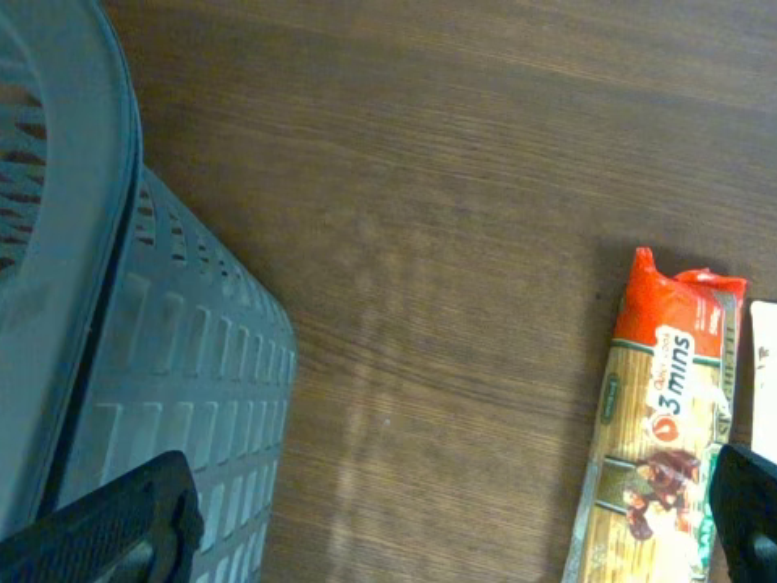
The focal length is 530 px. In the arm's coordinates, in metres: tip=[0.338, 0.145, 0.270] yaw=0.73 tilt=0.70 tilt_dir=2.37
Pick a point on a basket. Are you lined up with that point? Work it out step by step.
Basket: at (118, 345)
Going straight down, the gripper lands at: (477, 437)
Error right in the image ≈ -0.097 m
Error up in the image ≈ 0.029 m
Image right, in the arm's axes = (cos(yaw), sin(yaw)) = (cos(0.73), sin(0.73)) = (0.745, 0.667)
Image up, in the arm's axes = (-sin(yaw), cos(yaw)) = (-0.667, 0.745)
Move = error right × image right + error up × image up = -0.097 × (0.745, 0.667) + 0.029 × (-0.667, 0.745) = (-0.092, -0.043) m
Goal = tip + move = (0.338, 0.145) + (-0.092, -0.043) = (0.246, 0.102) m
Distance to move = √((-0.092)² + (-0.043)²) = 0.102 m
Lined up (within 0.02 m)? 0.102 ≥ 0.02, so no
